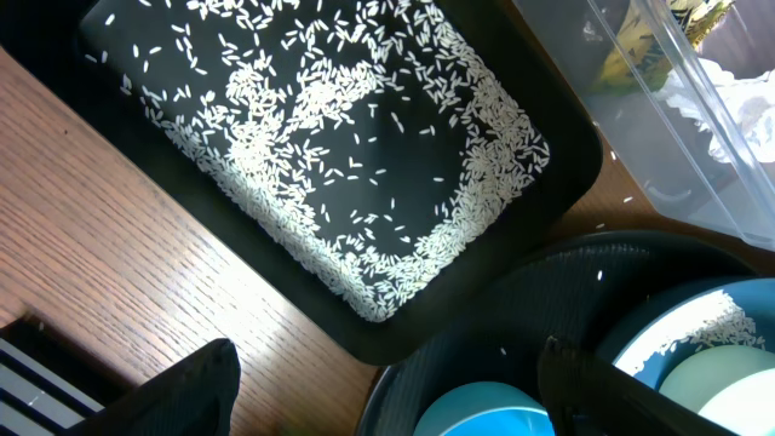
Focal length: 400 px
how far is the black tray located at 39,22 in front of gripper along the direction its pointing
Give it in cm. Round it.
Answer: 15 centimetres
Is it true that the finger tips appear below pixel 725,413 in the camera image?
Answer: no
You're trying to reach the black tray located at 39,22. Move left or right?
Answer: left
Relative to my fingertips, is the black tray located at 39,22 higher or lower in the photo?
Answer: higher
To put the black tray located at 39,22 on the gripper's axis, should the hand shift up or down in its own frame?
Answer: up
